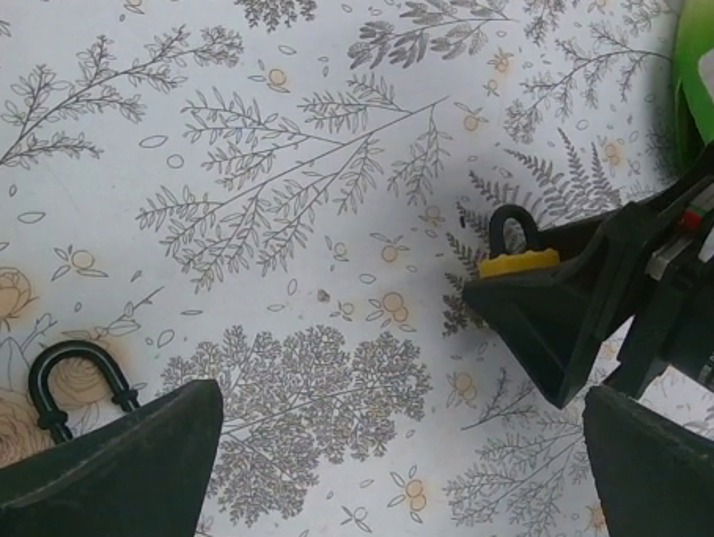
**Should the TCP slide left or right to align with the black shackle at (52, 419)?**
left

**For this image, determine the depth of the black shackle at (52, 419). Roughly is fine.**
approx. 227 millimeters

